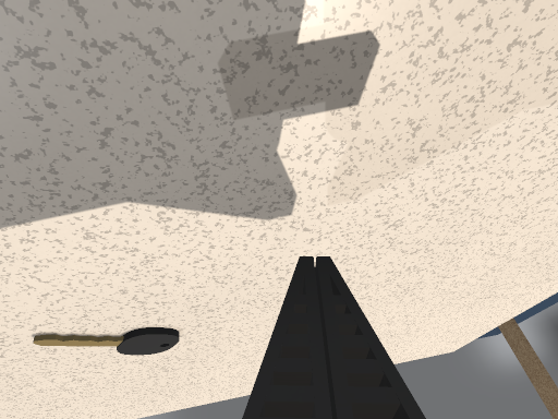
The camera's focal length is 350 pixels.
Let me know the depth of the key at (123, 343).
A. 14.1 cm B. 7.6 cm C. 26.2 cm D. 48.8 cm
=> A
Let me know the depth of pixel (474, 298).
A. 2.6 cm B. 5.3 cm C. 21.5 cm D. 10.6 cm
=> C
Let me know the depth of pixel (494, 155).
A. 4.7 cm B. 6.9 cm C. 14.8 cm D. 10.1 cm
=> D
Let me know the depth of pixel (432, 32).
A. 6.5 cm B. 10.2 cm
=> A
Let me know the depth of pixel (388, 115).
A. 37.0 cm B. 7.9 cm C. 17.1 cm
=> B
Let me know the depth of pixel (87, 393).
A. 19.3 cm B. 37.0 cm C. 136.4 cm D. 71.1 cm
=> A
